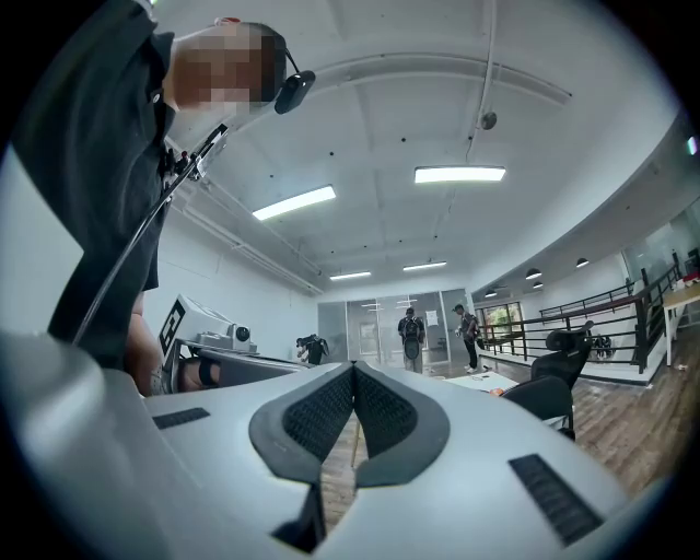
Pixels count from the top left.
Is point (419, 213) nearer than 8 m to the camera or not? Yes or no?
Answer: yes
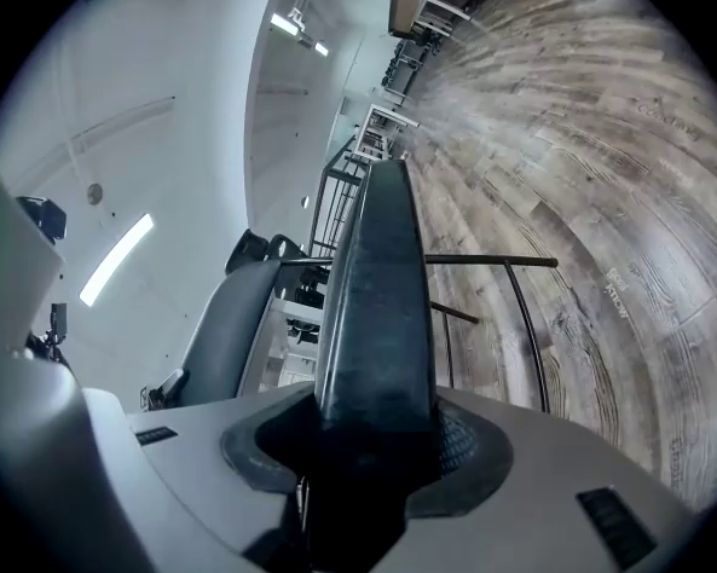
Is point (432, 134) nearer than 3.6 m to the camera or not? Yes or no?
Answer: yes
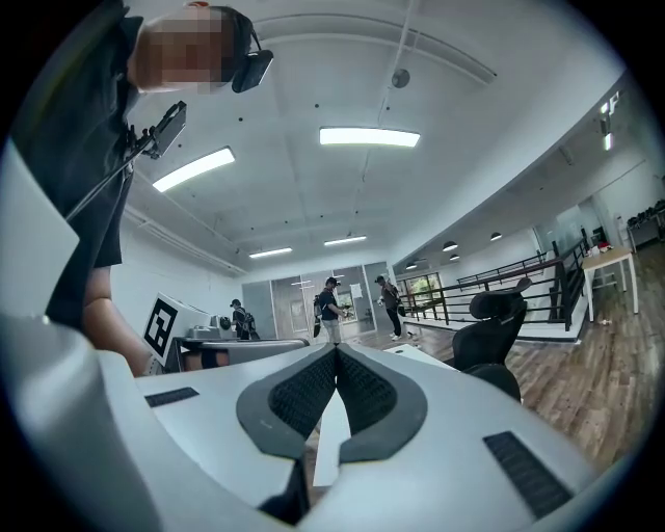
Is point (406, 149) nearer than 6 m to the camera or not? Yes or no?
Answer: yes
